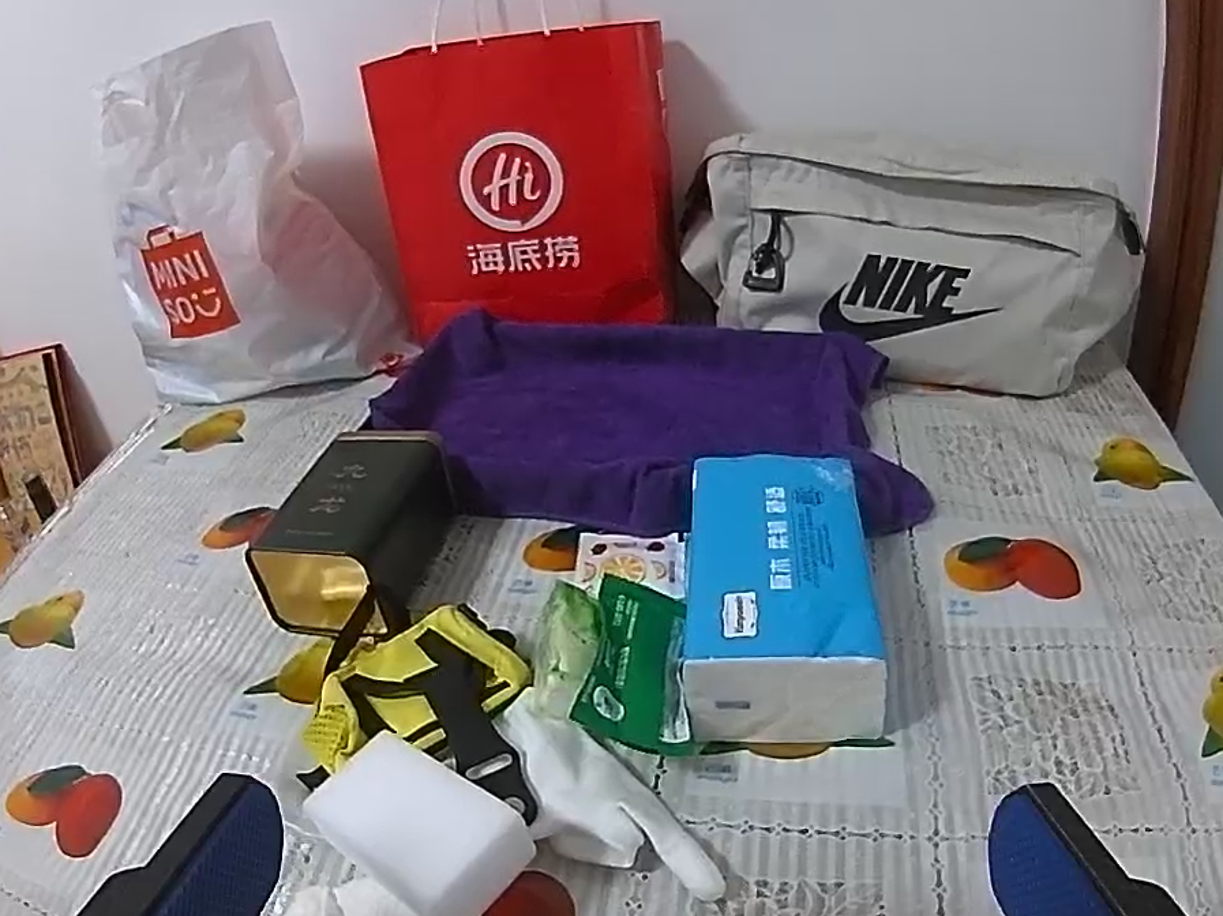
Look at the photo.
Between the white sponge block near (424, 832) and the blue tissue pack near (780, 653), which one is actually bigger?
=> The blue tissue pack.
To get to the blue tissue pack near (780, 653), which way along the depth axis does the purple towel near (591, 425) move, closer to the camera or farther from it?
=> Closer.
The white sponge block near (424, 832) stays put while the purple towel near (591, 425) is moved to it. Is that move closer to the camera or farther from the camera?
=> Closer.
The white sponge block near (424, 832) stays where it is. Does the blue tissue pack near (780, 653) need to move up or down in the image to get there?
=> Down.
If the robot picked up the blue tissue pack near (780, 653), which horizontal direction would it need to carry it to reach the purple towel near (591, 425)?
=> Left.
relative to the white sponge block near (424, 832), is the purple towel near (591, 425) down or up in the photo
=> Up.
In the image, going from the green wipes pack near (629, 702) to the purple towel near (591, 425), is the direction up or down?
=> Up.
